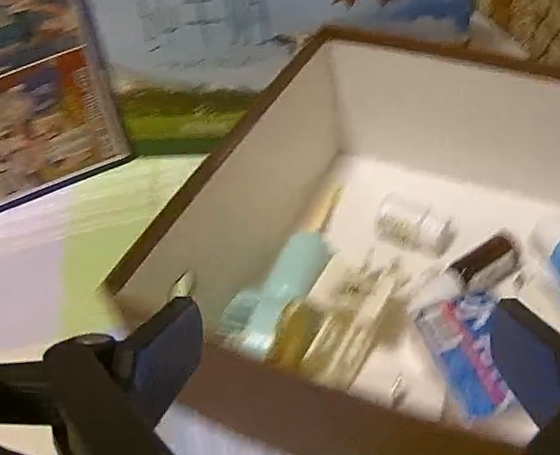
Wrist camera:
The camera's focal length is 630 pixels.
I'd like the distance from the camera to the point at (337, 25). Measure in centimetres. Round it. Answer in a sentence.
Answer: Looking through the camera, the point at (337, 25) is about 41 centimetres away.
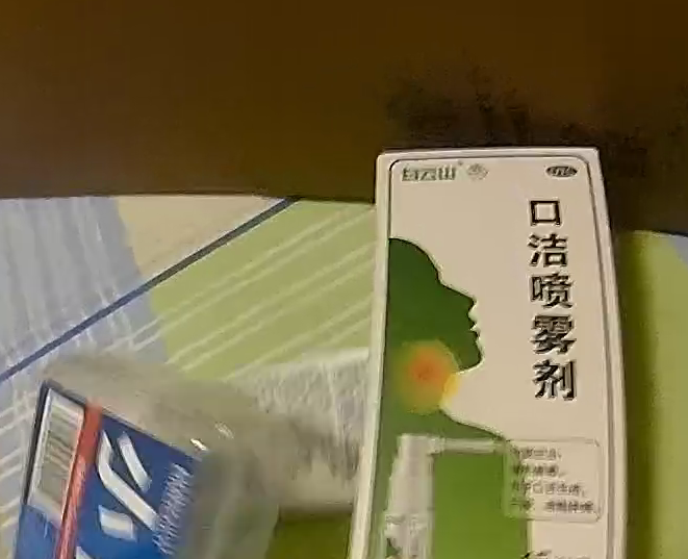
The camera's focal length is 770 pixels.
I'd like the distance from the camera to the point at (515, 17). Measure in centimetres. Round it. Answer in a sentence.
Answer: Looking through the camera, the point at (515, 17) is about 16 centimetres away.
